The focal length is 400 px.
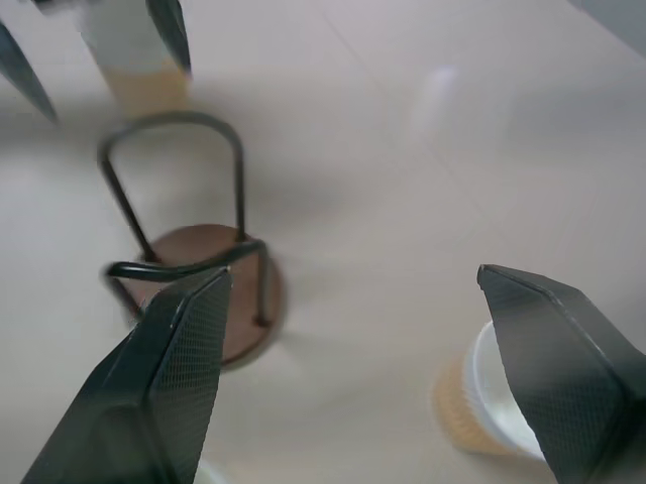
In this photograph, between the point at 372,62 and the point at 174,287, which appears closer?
the point at 174,287

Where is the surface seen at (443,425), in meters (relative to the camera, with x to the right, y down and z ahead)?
(0.081, 0.119, 0.256)

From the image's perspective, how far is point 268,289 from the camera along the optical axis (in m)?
0.284

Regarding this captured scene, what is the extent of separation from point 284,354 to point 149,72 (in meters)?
0.216

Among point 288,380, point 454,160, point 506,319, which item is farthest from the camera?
point 454,160

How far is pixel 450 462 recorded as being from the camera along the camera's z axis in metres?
0.245

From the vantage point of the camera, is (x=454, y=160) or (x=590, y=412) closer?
(x=590, y=412)

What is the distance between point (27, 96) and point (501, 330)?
0.219m

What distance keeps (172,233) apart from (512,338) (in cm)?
25.3

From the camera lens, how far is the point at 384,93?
41.7 cm

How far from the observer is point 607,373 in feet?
0.200

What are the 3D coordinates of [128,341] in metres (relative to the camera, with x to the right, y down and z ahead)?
(-0.032, 0.017, 0.066)

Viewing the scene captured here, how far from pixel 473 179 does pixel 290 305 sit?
214 millimetres

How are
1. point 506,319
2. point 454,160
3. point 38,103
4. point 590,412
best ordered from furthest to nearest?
1. point 454,160
2. point 38,103
3. point 506,319
4. point 590,412

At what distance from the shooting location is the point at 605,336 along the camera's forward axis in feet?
0.216

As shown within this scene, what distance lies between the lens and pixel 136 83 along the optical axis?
0.280 m

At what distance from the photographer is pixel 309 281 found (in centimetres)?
29.2

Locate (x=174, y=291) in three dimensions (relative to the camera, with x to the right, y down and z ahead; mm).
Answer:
(-29, 10, 80)

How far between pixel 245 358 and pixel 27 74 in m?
0.193

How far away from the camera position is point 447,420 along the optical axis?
24.7 centimetres

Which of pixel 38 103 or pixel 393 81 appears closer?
pixel 38 103

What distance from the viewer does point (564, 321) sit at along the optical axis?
0.229 ft
